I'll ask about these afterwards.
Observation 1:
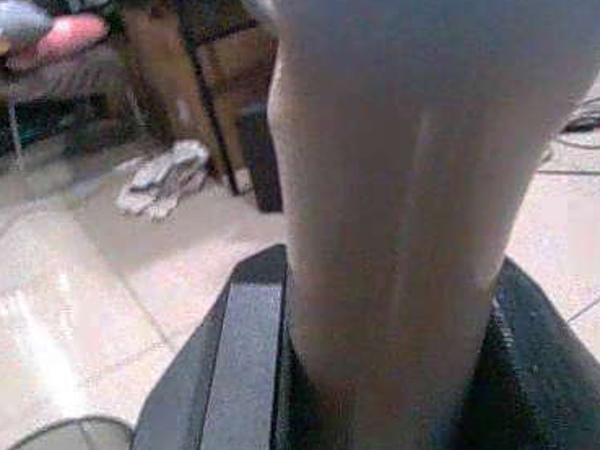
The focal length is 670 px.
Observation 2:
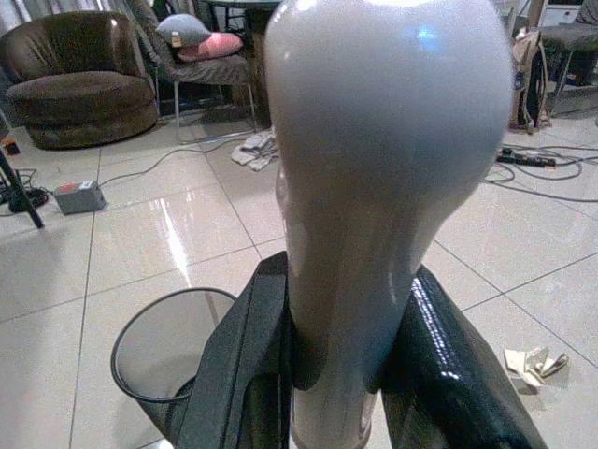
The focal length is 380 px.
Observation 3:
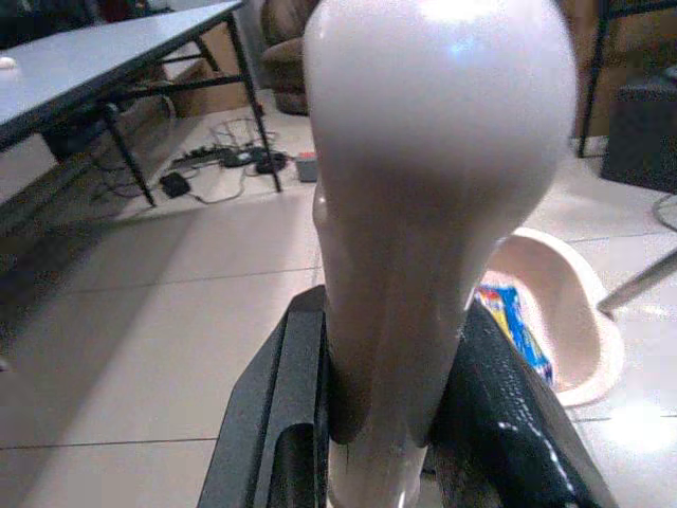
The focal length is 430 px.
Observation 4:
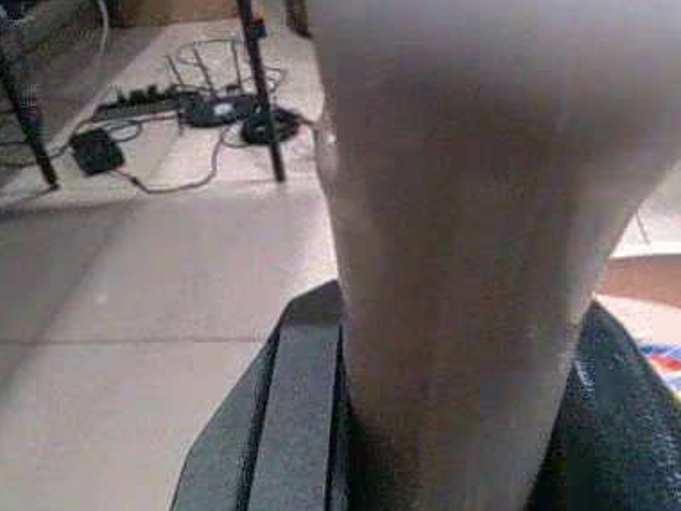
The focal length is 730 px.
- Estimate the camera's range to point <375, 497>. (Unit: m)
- 0.070 metres
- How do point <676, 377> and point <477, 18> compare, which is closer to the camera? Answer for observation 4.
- point <477, 18>
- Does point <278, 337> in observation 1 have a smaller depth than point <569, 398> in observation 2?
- yes
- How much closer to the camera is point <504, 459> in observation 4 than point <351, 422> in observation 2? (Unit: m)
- 0.022 metres
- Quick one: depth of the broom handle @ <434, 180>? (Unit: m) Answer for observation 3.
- 0.055 metres
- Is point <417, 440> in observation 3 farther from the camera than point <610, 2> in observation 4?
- yes
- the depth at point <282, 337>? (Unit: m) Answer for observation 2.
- 0.062 metres
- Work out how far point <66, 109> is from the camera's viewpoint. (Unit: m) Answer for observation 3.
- 0.627 metres
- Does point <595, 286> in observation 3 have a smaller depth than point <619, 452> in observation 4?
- no
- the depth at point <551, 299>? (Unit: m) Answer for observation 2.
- 0.966 metres
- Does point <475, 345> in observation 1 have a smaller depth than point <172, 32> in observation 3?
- yes
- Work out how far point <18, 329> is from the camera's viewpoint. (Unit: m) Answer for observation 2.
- 1.024 metres
